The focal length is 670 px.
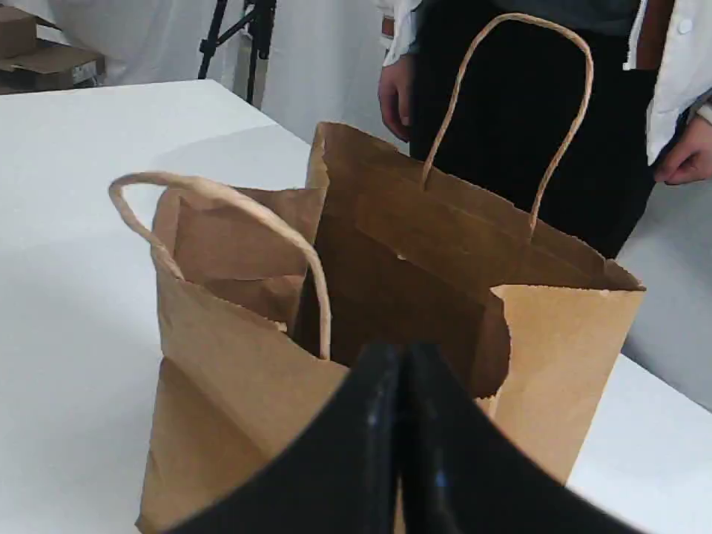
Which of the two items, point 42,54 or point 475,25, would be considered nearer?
point 475,25

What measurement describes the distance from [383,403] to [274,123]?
982 millimetres

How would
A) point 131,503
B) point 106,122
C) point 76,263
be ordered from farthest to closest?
point 106,122
point 76,263
point 131,503

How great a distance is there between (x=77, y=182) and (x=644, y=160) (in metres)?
0.659

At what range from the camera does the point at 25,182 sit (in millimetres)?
779

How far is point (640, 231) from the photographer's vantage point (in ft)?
2.809

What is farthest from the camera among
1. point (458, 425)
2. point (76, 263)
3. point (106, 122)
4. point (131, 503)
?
point (106, 122)

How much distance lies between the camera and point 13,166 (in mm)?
806

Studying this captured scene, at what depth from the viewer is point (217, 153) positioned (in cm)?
92.4

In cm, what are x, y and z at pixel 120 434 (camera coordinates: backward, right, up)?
(-52.0, -17.2, -12.3)

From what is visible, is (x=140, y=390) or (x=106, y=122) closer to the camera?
(x=140, y=390)

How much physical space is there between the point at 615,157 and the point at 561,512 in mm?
777

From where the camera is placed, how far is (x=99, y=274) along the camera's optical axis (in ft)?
2.192

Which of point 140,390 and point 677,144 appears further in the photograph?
point 677,144

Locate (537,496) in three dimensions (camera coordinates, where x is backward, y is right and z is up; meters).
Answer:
(-0.068, 0.018, -0.023)

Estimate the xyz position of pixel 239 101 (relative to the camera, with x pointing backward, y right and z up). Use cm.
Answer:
(-108.9, -18.7, 26.6)

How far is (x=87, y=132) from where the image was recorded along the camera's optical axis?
2.979 ft

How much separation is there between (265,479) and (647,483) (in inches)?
22.77

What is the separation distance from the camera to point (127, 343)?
0.598 metres

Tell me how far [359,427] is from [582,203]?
0.795 metres

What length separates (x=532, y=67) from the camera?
2.460ft

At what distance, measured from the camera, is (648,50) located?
0.671m

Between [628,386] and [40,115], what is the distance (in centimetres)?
80.6
